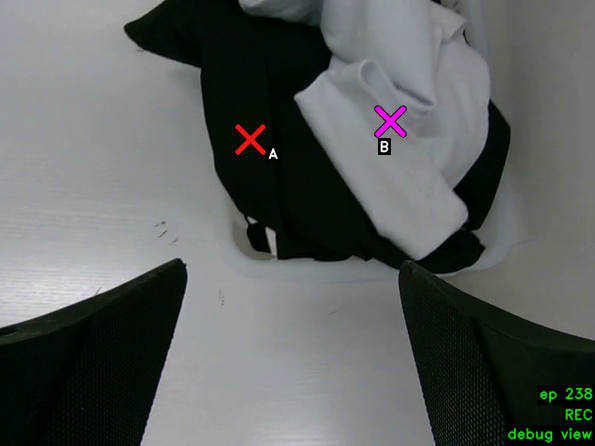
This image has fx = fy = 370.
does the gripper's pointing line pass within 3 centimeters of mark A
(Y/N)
N
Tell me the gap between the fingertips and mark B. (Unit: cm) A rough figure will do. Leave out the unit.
14
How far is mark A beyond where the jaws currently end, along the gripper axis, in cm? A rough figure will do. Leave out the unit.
12
